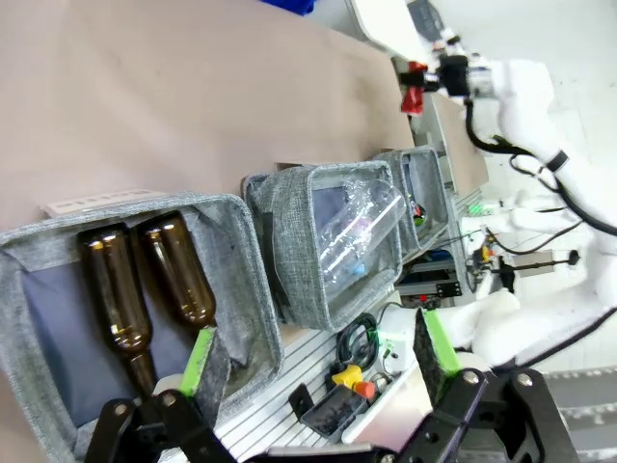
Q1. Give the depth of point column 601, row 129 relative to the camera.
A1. 225.4 cm

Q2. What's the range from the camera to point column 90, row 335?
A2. 29.8 cm

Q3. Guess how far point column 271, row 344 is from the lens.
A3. 40.1 cm

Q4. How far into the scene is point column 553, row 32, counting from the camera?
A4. 230.3 cm

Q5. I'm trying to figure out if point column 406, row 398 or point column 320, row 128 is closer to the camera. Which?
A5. point column 320, row 128

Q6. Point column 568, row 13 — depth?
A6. 213.7 cm

